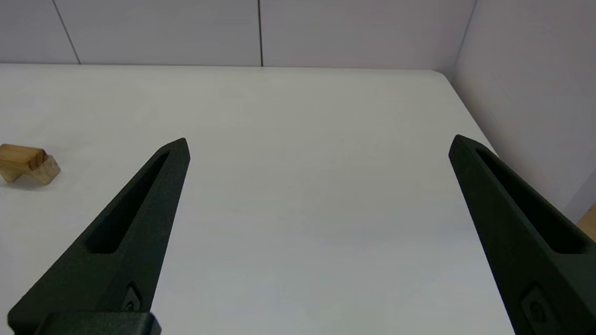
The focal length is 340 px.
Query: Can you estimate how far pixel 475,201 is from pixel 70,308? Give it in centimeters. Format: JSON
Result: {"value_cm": 10.9}
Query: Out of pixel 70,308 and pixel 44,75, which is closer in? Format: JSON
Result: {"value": "pixel 70,308"}
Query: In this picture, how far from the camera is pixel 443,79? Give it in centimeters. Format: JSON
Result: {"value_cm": 67.1}
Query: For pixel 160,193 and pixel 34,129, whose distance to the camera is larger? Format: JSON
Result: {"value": "pixel 34,129"}
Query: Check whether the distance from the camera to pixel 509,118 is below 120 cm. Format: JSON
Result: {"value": true}
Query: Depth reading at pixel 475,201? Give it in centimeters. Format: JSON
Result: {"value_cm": 10.7}
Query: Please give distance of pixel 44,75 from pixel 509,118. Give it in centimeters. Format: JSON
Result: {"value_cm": 82.7}
